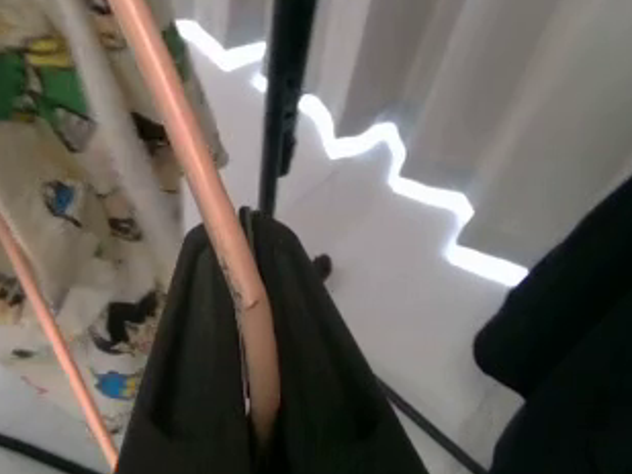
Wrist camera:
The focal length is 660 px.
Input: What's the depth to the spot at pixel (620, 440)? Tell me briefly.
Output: Around 53 cm.
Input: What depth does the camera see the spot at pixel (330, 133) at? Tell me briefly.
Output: 146 cm, roughly.
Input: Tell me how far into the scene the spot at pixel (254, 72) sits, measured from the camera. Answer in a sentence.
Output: It's 152 cm away.
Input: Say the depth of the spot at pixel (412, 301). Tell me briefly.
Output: 129 cm, roughly.
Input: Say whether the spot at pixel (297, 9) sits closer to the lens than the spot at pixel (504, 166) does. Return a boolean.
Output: True
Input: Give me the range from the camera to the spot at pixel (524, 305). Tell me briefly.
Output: Around 82 cm.
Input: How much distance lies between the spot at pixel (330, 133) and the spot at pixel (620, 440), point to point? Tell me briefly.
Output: Around 102 cm, point to point.
